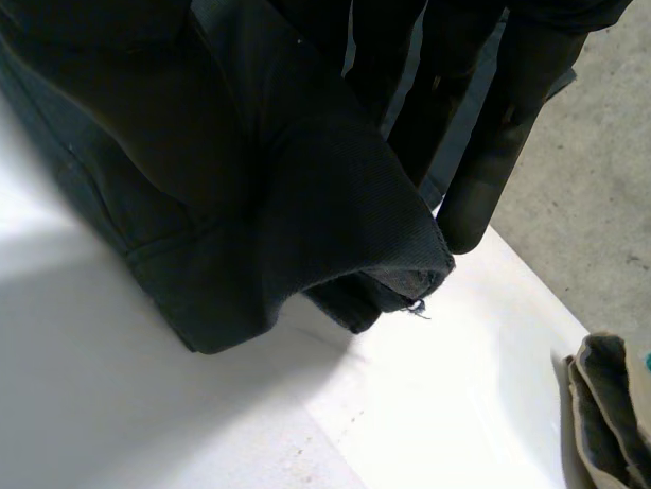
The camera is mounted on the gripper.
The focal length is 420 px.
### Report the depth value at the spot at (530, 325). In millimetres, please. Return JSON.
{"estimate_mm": 401}

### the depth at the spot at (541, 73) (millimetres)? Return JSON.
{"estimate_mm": 105}

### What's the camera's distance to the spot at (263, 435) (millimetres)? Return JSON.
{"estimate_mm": 137}

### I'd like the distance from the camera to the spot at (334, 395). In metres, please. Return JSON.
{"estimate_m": 0.169}

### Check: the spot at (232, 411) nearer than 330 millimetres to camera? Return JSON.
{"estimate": true}

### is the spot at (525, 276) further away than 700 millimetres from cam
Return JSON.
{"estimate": false}

